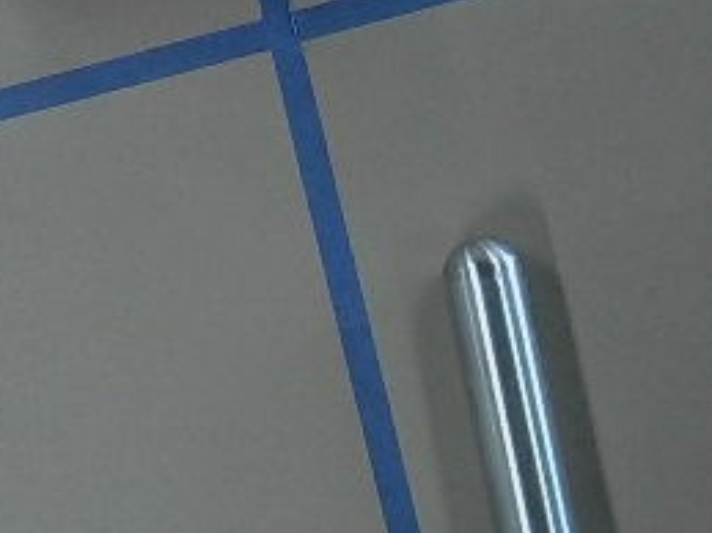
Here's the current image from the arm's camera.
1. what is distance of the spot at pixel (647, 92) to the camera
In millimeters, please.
394 mm
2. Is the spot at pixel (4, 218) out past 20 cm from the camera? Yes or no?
Yes
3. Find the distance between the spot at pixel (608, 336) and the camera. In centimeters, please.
39.4 cm
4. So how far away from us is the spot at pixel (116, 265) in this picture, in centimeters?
39.8 cm
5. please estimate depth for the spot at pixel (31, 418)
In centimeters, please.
39.8 cm
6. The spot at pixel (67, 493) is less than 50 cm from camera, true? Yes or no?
Yes
